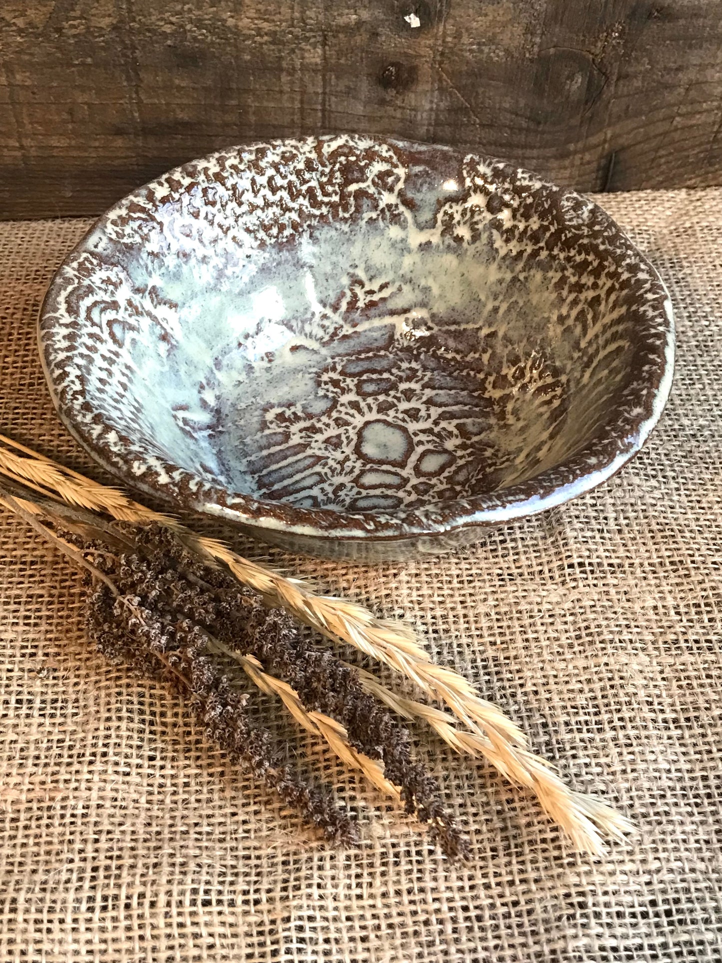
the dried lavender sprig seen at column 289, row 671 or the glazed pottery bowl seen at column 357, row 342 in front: the dried lavender sprig
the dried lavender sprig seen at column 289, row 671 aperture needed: 1.2 centimetres
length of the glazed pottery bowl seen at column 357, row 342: 16.7 centimetres
